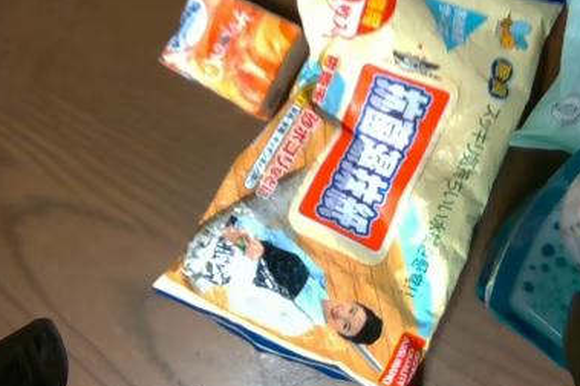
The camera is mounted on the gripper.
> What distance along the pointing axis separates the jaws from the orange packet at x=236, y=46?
About 7.8 in.
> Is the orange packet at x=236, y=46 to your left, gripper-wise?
Yes.
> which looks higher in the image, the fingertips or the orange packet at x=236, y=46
The orange packet at x=236, y=46.
